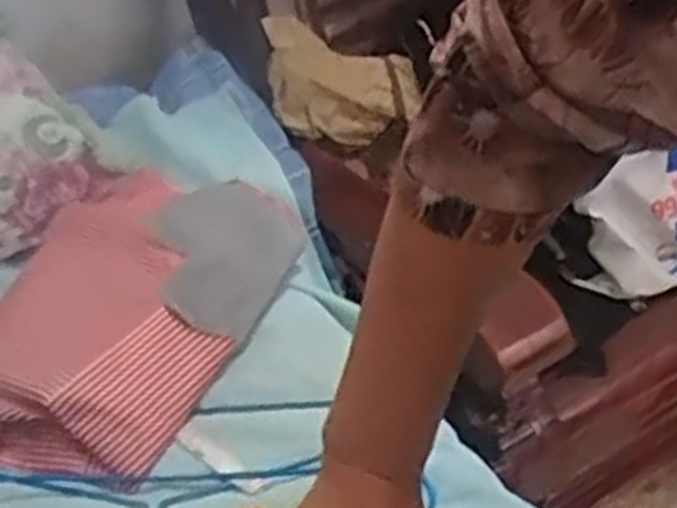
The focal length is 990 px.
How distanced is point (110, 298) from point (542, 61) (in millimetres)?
526

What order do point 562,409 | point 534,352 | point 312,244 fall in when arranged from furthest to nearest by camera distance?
point 562,409, point 312,244, point 534,352

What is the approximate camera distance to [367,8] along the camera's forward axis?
142.9 centimetres

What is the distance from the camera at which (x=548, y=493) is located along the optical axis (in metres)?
1.182

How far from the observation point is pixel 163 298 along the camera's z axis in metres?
0.864

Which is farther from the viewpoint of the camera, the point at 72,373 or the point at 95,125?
the point at 95,125

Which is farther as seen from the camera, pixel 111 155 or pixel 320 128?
pixel 320 128

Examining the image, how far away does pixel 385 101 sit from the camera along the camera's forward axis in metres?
1.300

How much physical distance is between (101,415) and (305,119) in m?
0.554

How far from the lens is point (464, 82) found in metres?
0.439

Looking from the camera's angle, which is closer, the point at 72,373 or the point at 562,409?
the point at 72,373

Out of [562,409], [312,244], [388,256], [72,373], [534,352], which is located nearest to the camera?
[388,256]

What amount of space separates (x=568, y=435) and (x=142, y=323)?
57.4cm

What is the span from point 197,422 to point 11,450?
5.77 inches

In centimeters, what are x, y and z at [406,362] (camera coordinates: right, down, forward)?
(3.5, 5.6, 50.5)

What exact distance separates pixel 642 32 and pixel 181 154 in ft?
2.665

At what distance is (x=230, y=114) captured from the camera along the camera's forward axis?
3.856ft

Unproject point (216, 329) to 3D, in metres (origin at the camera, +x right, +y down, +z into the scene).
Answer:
(-0.108, 0.067, 0.878)

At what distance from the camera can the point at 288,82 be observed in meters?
1.221

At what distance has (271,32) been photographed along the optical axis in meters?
1.282

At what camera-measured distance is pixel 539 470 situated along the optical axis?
3.796ft

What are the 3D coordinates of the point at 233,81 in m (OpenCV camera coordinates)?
(-0.129, -0.212, 1.216)

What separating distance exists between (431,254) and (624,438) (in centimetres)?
83.5
